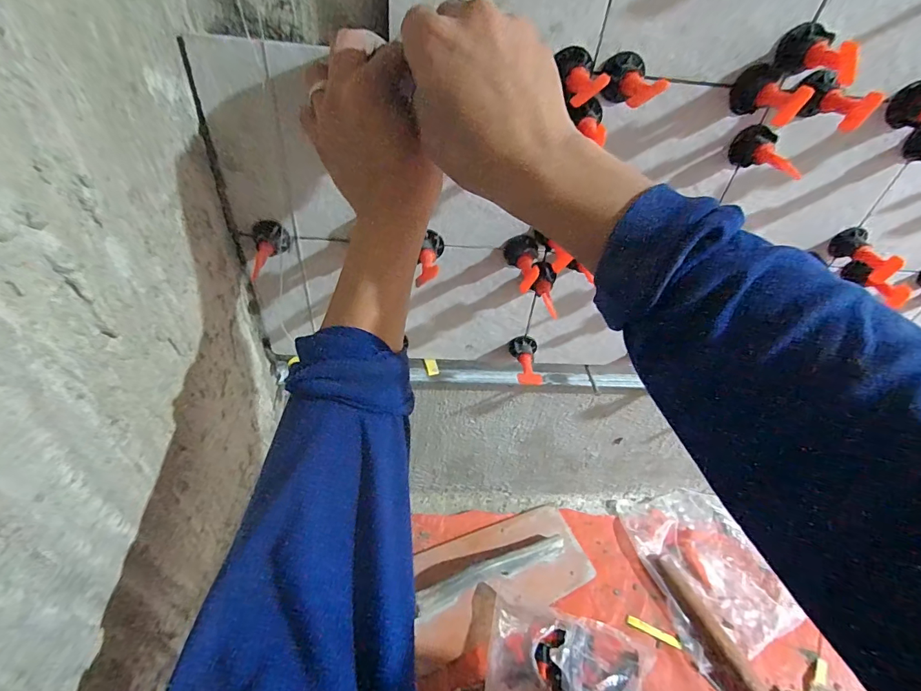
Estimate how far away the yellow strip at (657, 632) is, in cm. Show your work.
Edges: (625, 618), (682, 646)
Real span: about 9.5 cm
Apparent span = sqrt((682 - 625)^2 + (646 - 618)^2) = 64 px
Focal length: about 430 px
Distance from the camera = focal length * real span / apparent span = 430 * 9.5 / 64 = 63.8 cm
